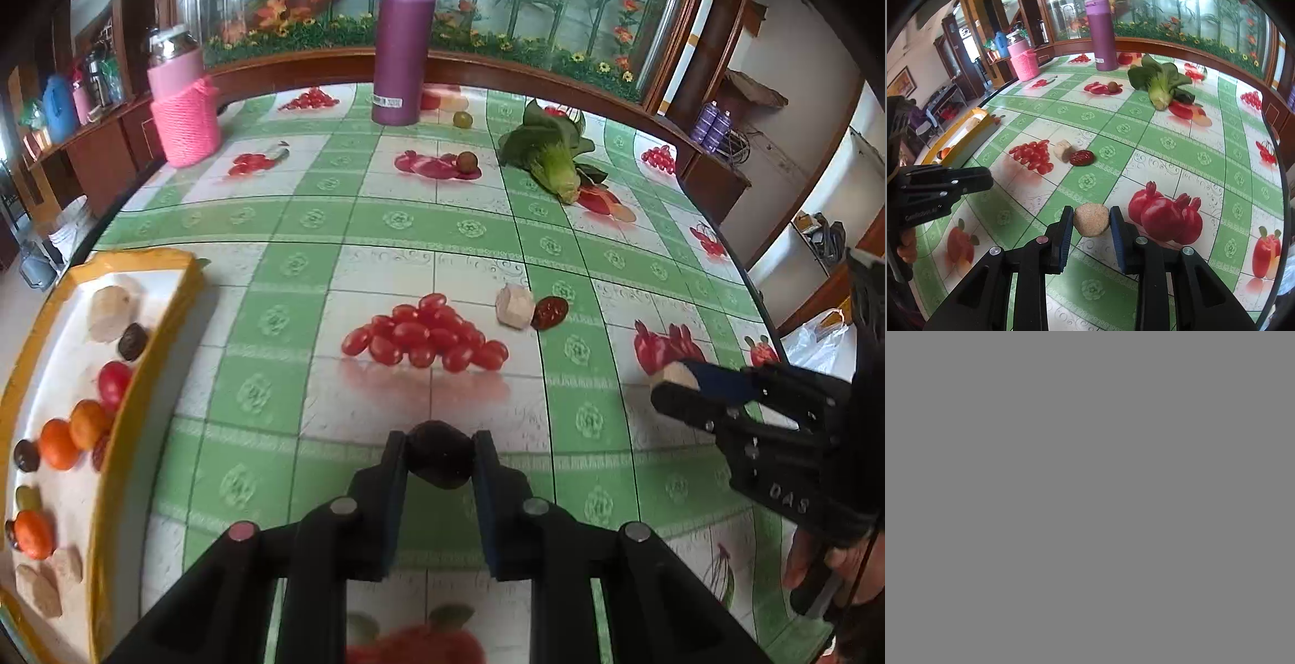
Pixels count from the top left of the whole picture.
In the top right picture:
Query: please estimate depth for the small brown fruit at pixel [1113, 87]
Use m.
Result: About 0.279 meters from the camera.
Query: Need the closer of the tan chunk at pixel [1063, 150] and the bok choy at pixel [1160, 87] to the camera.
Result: The closer one is the tan chunk.
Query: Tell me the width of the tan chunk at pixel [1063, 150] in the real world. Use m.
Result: It's about 0.023 meters across.
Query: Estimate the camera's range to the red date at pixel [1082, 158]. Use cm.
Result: It's roughly 18.8 centimeters from the lens.
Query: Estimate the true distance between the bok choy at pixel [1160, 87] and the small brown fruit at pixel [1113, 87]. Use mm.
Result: Straight line: 96 millimeters.
